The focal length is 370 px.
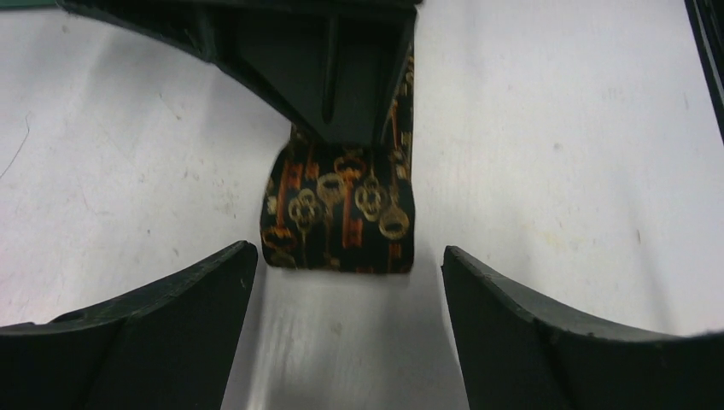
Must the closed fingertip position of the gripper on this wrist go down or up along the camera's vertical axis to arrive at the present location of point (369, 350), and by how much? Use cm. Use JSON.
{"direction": "down", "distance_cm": 4.0}

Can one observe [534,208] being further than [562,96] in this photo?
No

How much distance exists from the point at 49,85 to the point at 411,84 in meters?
0.19

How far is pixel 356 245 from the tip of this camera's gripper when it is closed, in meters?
0.01

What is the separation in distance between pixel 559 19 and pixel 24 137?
0.31 m

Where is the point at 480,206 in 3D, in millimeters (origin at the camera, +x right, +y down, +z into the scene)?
(58, -2, 177)

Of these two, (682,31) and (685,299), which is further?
(682,31)

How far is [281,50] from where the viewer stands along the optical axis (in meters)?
0.12

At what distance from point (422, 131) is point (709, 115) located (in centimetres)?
16.6

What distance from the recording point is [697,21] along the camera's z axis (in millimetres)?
235

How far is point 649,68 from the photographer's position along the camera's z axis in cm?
21.8

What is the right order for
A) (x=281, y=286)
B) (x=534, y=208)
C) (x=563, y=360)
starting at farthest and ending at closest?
(x=534, y=208) → (x=281, y=286) → (x=563, y=360)

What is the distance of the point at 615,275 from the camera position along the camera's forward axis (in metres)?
0.17

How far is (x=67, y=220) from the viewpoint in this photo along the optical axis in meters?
0.16

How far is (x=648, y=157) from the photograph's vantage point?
0.19 m

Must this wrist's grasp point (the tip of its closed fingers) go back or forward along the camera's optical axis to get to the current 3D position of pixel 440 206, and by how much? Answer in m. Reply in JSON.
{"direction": "forward", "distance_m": 0.027}

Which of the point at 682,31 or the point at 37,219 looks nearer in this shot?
the point at 37,219

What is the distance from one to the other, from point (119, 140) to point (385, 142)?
132 millimetres

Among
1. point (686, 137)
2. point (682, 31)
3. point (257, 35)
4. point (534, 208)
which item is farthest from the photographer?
point (682, 31)

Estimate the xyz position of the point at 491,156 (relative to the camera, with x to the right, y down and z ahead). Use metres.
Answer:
(0.067, -0.027, 0.188)

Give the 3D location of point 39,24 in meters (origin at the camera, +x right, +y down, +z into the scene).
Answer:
(-0.180, -0.104, 0.206)

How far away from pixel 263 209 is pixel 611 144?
183 millimetres

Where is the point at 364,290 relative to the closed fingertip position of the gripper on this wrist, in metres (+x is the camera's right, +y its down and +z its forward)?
(0.007, 0.018, 0.009)

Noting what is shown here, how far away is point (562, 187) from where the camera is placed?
18.4 centimetres

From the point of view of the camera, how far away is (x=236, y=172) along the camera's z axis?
177 millimetres

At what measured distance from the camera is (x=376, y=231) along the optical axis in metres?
0.14

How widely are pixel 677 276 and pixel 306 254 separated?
0.558 ft
